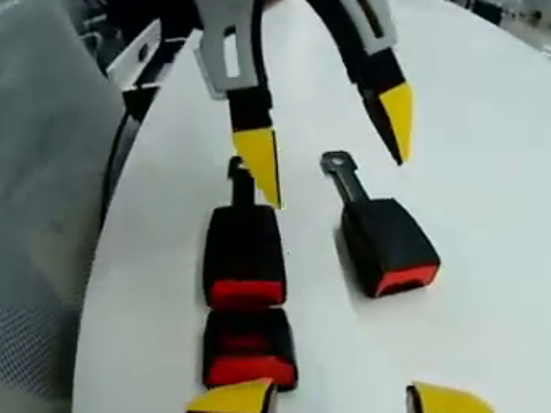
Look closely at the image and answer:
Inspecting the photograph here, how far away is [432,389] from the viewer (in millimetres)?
90

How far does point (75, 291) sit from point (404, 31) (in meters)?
0.829

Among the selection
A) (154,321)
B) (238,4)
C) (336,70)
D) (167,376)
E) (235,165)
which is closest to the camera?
(238,4)

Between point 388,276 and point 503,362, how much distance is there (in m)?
0.106

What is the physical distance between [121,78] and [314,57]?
0.412 m

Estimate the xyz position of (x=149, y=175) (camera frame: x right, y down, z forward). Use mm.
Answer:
(-118, -31, 305)

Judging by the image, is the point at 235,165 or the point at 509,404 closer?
the point at 509,404

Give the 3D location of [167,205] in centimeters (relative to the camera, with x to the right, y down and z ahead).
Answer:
(-9.1, -0.2, 27.7)

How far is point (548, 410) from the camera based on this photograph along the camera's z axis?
144 mm

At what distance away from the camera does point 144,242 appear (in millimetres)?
250

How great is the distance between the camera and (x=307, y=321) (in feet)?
0.673

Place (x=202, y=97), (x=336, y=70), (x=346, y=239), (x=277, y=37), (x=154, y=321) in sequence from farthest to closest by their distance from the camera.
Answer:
(x=277, y=37) → (x=336, y=70) → (x=202, y=97) → (x=346, y=239) → (x=154, y=321)

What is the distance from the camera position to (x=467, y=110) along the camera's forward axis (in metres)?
0.425

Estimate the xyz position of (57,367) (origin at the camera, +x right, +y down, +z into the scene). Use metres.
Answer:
(-0.153, 0.102, 0.179)

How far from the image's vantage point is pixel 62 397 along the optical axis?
169 mm

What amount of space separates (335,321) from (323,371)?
0.035 m

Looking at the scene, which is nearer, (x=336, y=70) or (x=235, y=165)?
(x=235, y=165)

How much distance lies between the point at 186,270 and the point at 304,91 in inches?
11.46

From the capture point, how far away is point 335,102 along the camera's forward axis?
407 millimetres

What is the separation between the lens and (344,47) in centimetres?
16.9

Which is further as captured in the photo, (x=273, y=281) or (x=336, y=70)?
(x=336, y=70)

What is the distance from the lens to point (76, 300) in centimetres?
21.9

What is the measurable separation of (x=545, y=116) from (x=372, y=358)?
567 mm
